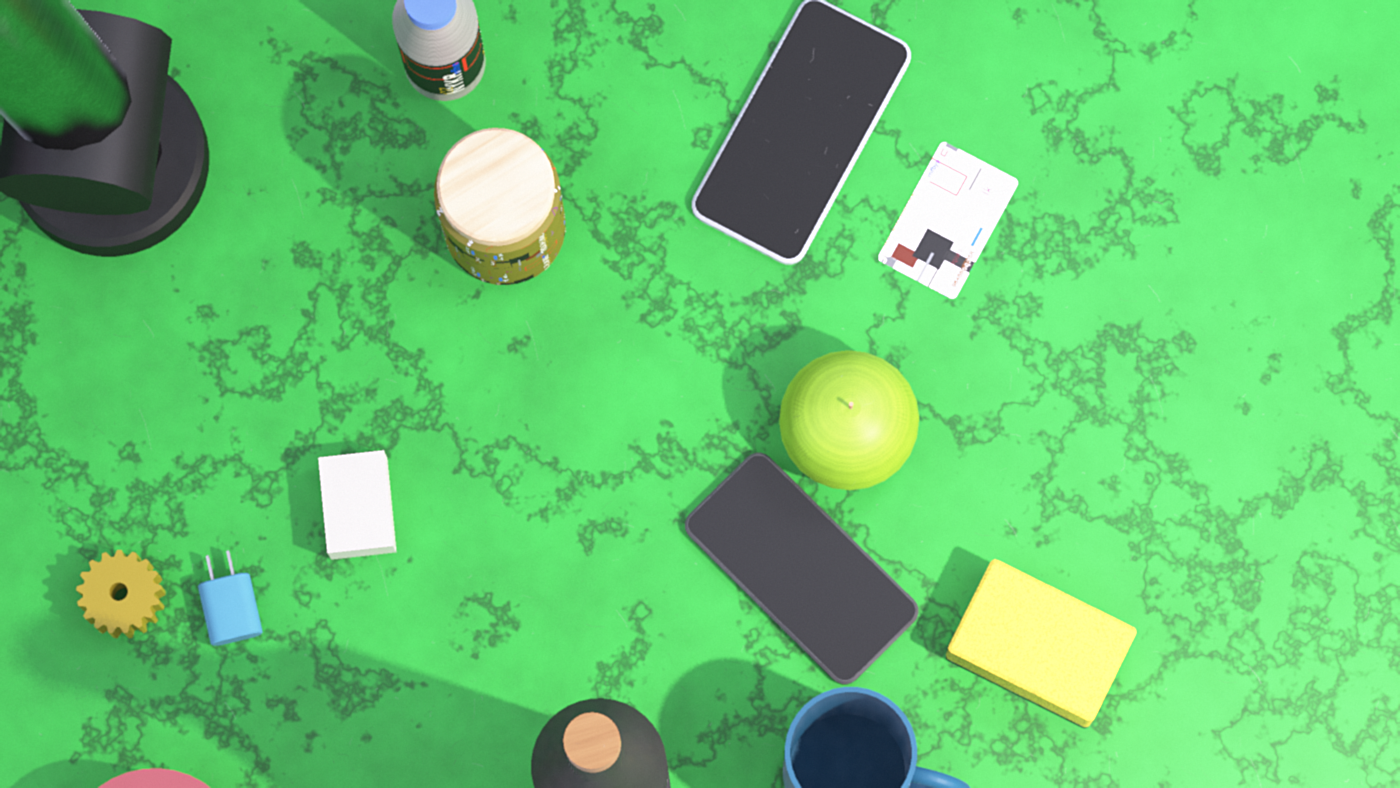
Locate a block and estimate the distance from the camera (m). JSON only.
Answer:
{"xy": [357, 505], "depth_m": 2.561}

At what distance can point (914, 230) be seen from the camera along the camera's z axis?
2617 mm

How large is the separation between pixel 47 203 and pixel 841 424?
49.2 centimetres

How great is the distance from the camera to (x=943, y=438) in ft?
8.501

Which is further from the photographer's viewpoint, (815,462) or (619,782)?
(815,462)

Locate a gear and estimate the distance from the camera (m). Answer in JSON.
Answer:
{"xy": [110, 583], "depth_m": 2.555}

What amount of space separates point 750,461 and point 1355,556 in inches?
14.63

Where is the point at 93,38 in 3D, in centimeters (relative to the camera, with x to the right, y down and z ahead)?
(-34.4, -20.1, 240.4)

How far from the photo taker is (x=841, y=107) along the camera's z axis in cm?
262.5

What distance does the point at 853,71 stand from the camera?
2.630 meters

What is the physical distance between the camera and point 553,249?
2587 millimetres

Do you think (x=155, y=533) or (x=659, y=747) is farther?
(x=155, y=533)

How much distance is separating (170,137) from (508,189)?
9.07 inches

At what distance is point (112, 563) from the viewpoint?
8.392ft

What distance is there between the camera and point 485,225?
250.8cm

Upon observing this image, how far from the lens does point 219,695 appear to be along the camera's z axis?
2563mm

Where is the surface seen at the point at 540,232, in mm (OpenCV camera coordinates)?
(-95, -96, 2526)

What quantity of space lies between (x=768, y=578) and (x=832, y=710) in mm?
94
